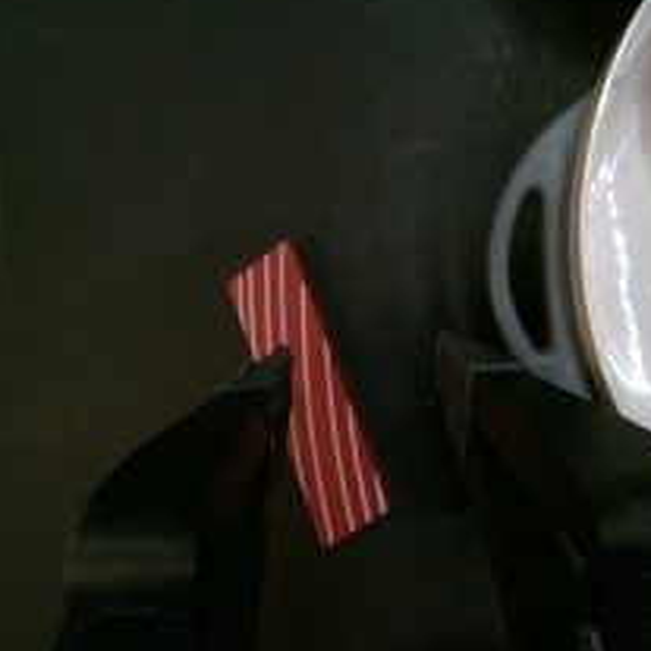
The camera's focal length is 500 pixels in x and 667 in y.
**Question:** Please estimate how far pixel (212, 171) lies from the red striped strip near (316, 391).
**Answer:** 0.072 m.

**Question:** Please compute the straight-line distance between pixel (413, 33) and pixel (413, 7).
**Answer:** 0.007 m.

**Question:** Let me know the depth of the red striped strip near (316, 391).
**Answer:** 0.167 m.

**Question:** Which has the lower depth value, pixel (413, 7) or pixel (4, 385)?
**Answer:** Pixel (413, 7).

